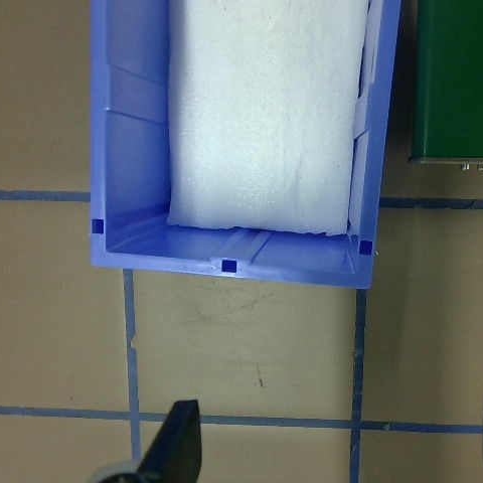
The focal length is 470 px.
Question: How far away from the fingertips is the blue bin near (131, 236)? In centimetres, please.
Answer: Approx. 25.8 centimetres.

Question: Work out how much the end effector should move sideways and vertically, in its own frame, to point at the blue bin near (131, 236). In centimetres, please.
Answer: Left by 14.7 centimetres, up by 3.9 centimetres.

